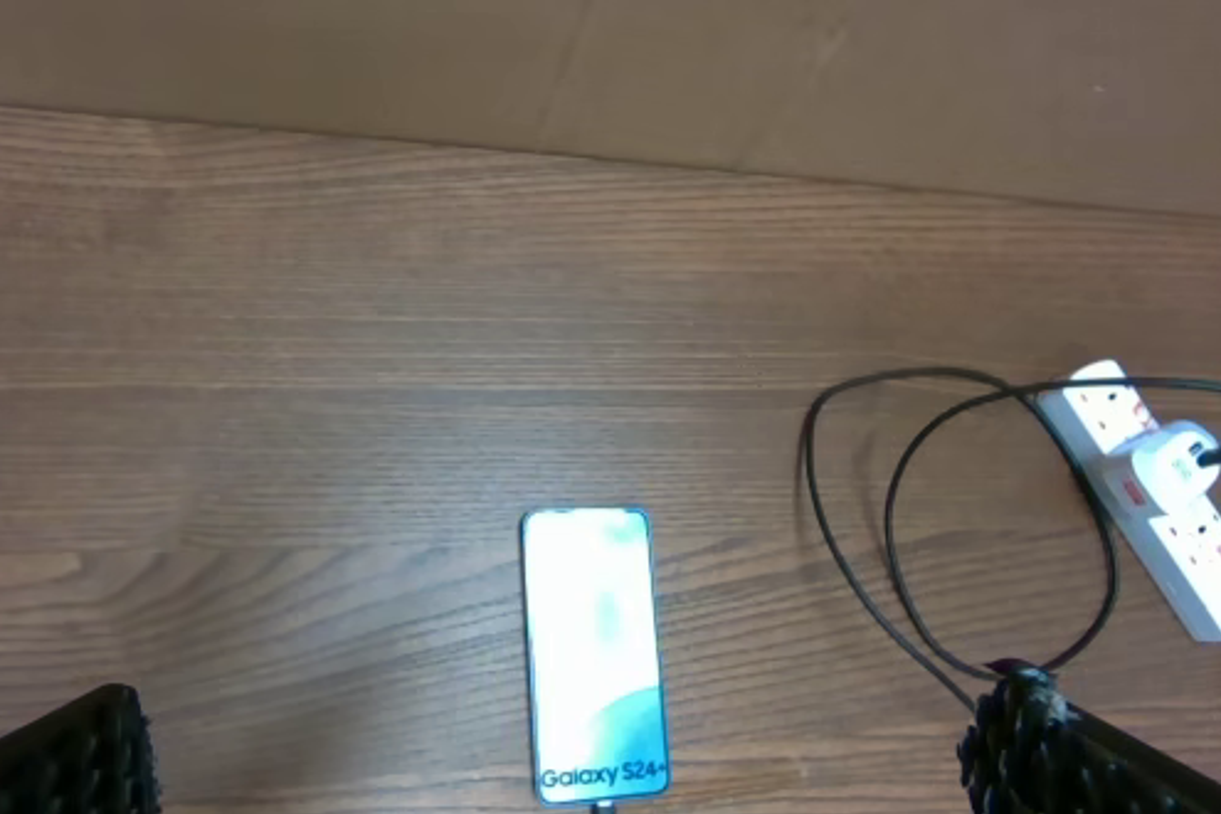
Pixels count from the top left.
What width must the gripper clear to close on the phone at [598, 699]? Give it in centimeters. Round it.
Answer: Maybe 7 centimeters.
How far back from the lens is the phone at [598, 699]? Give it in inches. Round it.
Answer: It's 17 inches away.
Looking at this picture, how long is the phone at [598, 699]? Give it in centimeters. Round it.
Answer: Approximately 16 centimeters.
